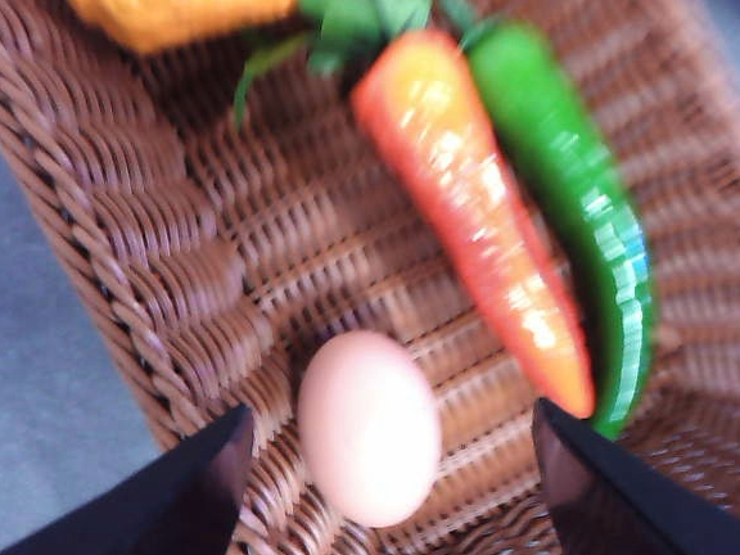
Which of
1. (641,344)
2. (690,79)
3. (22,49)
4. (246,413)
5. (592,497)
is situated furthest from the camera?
(641,344)

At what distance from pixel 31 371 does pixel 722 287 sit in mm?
239

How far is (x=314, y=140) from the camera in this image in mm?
212

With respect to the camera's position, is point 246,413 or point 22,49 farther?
point 22,49

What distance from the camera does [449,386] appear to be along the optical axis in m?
0.21

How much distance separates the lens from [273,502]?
0.546 ft

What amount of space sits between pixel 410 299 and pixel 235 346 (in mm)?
65

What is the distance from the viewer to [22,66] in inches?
6.08

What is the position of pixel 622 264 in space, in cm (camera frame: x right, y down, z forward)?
(8.6, -0.5, 19.6)

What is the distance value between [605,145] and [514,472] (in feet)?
0.41

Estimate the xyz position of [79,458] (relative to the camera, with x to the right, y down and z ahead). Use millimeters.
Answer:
(-100, 62, 208)

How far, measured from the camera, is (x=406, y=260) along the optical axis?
213 mm

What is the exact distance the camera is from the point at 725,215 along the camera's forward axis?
18.5 cm

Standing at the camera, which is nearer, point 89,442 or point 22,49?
point 22,49

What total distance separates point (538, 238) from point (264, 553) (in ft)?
0.43

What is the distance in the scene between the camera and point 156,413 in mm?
152

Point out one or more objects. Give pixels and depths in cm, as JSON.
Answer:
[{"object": "basket", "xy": [143, 264], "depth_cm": 16.1}, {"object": "egg", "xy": [369, 425], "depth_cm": 17.0}]

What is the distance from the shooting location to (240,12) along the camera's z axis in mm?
182
